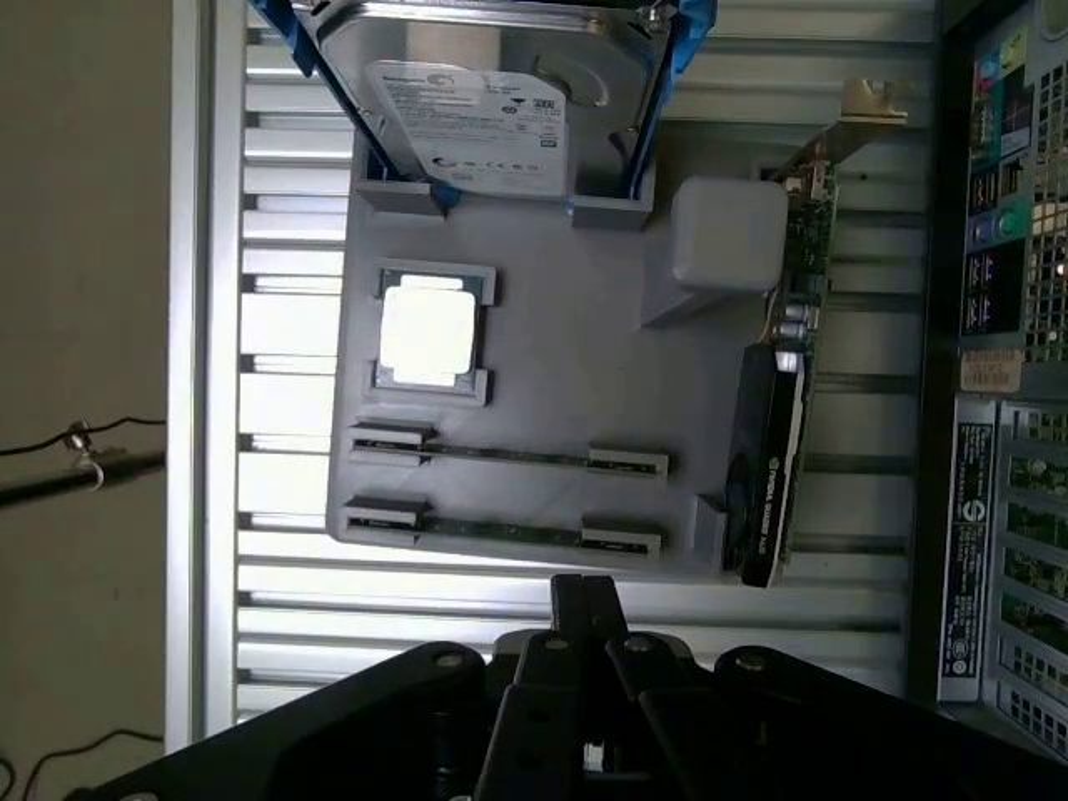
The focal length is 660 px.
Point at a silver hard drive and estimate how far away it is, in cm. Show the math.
Location: (501, 100)
Edges: (345, 94), (659, 104)
Span in the image = sqrt((659 - 345)**2 + (104 - 94)**2) = 314 px
True span ~ 10.1 cm
Distance = focal length * true span / span in the image = 660 * 10.1 / 314 = 21.2 cm
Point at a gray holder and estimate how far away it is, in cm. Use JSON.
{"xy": [549, 386], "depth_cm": 31.2}
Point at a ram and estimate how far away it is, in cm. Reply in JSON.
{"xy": [501, 529], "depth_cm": 31.0}
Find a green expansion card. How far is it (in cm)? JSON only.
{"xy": [780, 403], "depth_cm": 23.6}
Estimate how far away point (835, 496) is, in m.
0.321
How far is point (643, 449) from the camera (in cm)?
31.1
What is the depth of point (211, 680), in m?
0.336
